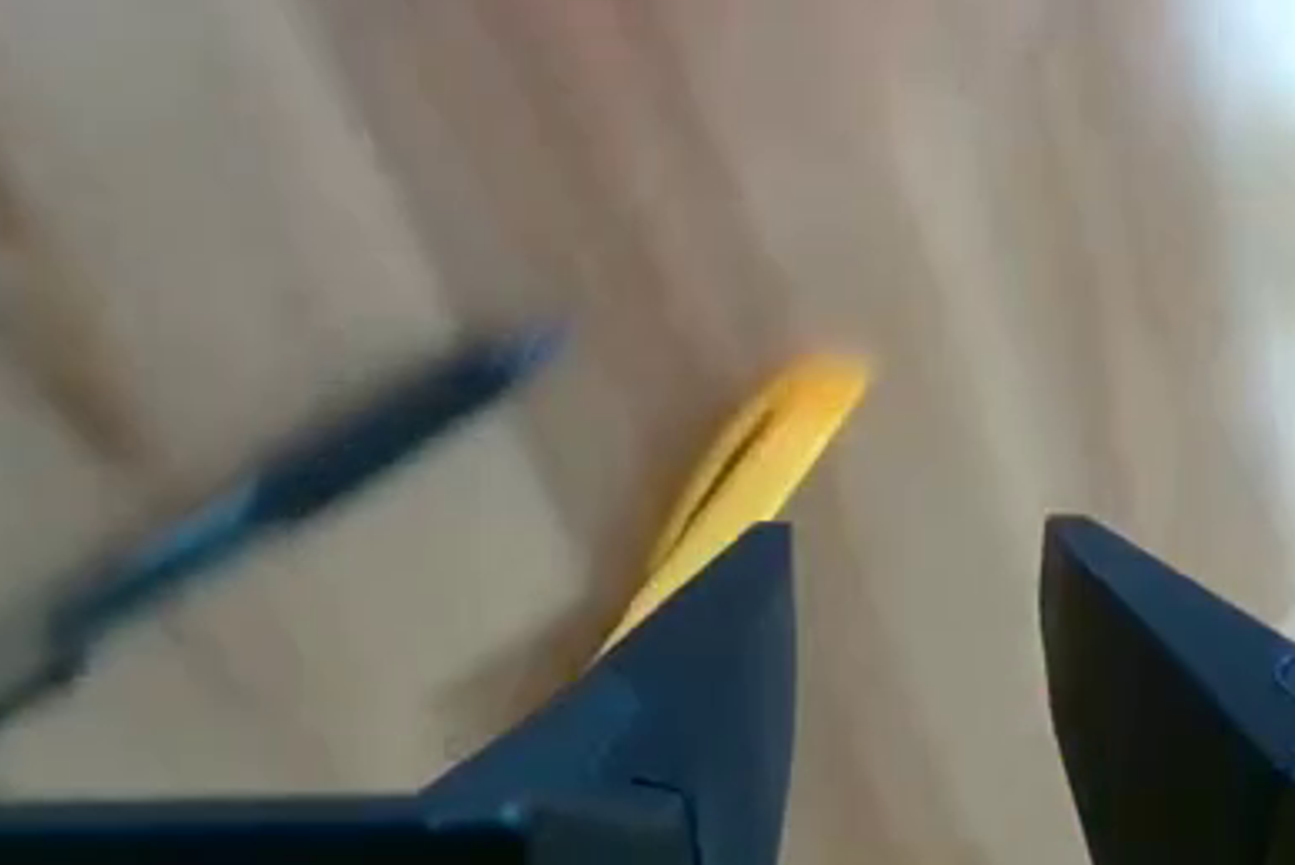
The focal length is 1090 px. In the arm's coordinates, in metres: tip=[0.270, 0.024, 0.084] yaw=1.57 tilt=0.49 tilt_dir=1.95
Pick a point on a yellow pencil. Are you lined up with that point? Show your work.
Yellow pencil: at (739, 472)
Going straight down, the gripper lands at: (641, 398)
Offset right in the image ≈ 0.016 m
Offset up in the image ≈ -0.014 m
Image right, in the arm's axes = (cos(yaw), sin(yaw)) = (cos(1.57), sin(1.57)) = (0.001, 1.000)
Image up, in the arm's axes = (-sin(yaw), cos(yaw)) = (-1.000, 0.001)
Move = offset right · image right + offset up · image up = 0.016 · (0.001, 1.000) + (-0.014) · (-1.000, 0.001) = (0.014, 0.016) m
Goal = tip + move = (0.270, 0.024) + (0.014, 0.016) = (0.284, 0.040) m
Length of the move = √(0.014² + 0.016²) = 0.021 m
Lined up (within 0.02 m)? 0.021 ≥ 0.02, so no
